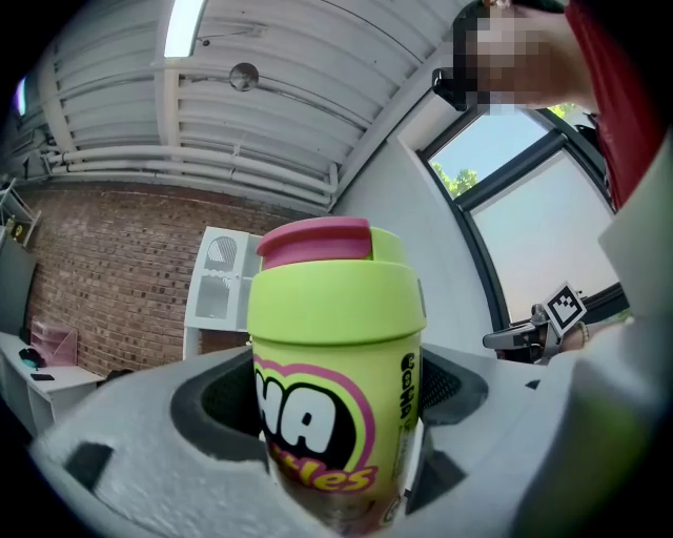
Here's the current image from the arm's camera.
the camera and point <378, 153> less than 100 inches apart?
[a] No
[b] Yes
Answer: b
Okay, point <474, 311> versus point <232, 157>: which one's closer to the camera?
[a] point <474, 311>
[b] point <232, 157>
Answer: a
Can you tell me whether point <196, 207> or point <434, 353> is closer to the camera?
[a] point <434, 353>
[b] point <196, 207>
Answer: a
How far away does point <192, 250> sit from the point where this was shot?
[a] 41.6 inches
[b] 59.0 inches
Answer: a
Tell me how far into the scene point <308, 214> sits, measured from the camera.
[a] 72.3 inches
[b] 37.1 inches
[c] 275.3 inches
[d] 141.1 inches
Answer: a
